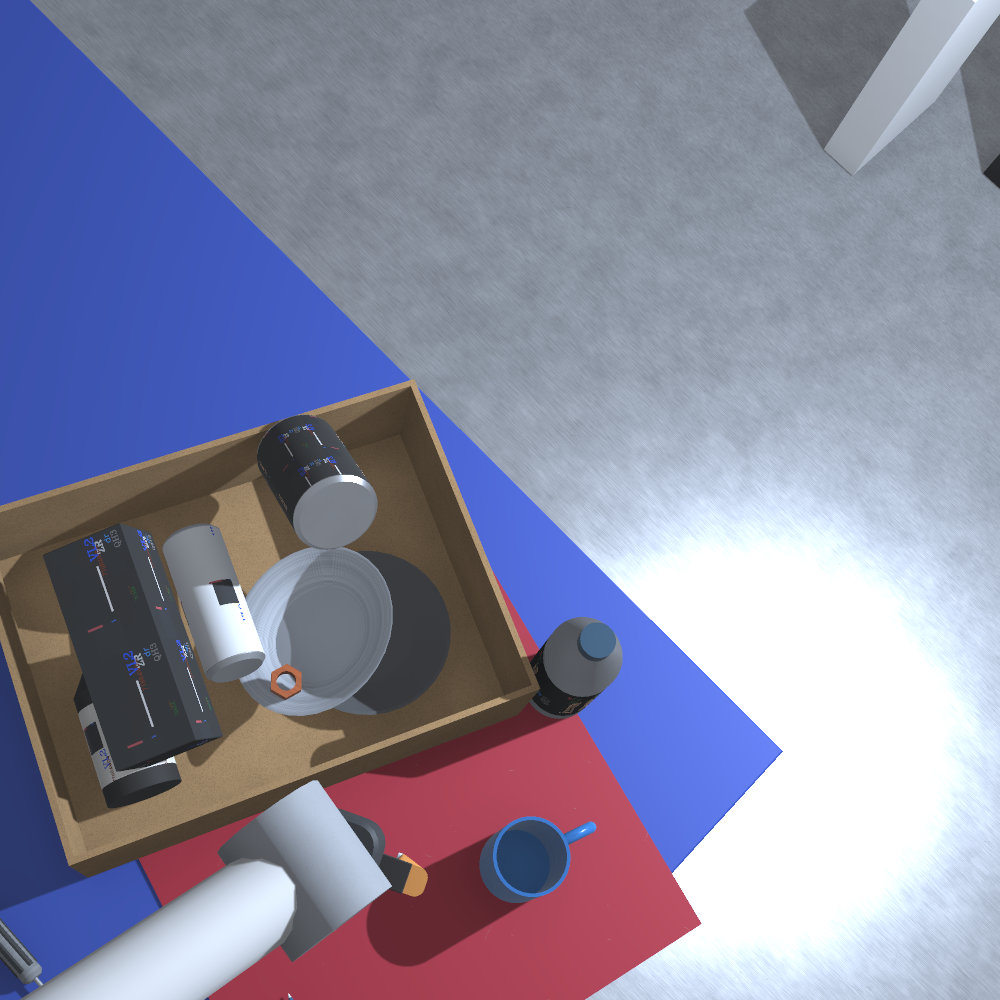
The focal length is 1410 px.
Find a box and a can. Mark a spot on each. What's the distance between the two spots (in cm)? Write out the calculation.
Box: at (132, 646), depth ≈ 111.4 cm
Can: at (213, 603), depth ≈ 120.5 cm
Difference in the image plane ≈ 5.3 cm
Depth difference = 120.5 - 111.4 = 9.1 cm
Straight-line distance = sqrt(difference in the image plane^2 + depth difference^2) = sqrt(5.3^2 + 9.1^2) = 10.5 cm
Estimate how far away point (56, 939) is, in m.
1.18
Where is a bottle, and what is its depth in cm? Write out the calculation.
Location: (575, 666)
Edges: (546, 641), (598, 693)
Span in pixels = sqrt((598 - 546)^2 + (693 - 641)^2) = 74 px
Real span ≈ 6.2 cm
Distance = focal length * real span / span in pixels = 1410 * 6.2 / 74 = 118.1 cm
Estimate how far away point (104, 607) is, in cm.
112.0
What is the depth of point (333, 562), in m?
1.25
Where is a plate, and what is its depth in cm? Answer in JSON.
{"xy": [318, 628], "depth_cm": 124.6}
